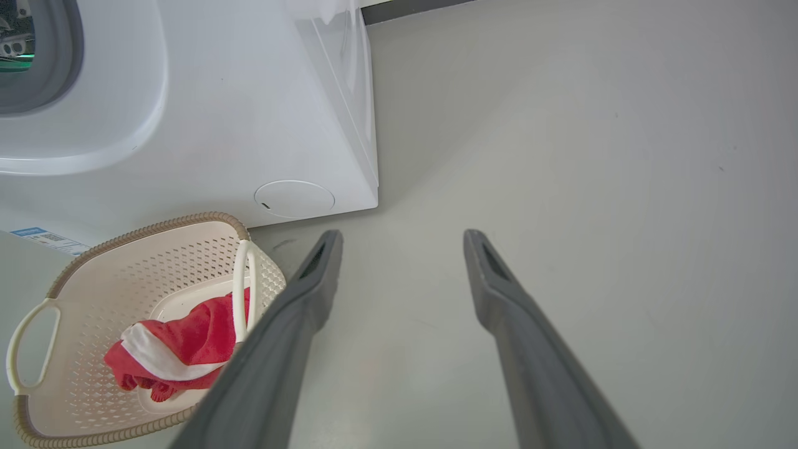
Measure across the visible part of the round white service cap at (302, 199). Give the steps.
True size ≈ 11.5 cm
Endpoints: (254, 199), (334, 199)
Size in pixels = 334 - 254 = 80 px
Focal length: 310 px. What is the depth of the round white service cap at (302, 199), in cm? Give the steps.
Depth = focal length · true size / size in pixels = 310 · 11.5 / 80 = 44.6 cm
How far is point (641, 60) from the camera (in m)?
0.565
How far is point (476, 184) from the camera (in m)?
0.522
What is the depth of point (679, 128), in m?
0.490
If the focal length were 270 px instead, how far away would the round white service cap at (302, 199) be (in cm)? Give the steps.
Depth = focal length · true size / size in pixels = 270 · 11.5 / 80 = 38.8 cm
